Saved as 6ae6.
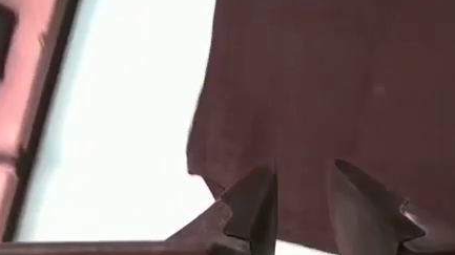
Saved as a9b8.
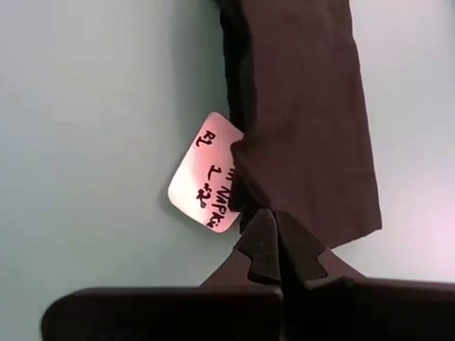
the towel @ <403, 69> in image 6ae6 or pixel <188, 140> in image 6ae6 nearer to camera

the towel @ <403, 69> in image 6ae6

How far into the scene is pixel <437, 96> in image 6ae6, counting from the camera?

approximately 17 centimetres

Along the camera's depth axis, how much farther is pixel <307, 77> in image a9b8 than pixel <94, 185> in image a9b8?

approximately 5 centimetres

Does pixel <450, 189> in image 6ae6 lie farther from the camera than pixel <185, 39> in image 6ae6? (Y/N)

N

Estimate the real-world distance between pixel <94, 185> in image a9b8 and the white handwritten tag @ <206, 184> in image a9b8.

approximately 5 centimetres

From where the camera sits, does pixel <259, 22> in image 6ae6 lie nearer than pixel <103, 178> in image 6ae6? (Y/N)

Y

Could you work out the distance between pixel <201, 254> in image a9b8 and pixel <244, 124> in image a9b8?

approximately 7 centimetres

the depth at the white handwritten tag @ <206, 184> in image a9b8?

approximately 15 centimetres

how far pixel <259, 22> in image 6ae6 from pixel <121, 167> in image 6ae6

approximately 17 centimetres

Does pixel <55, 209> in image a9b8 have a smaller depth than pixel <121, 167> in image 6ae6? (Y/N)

Y

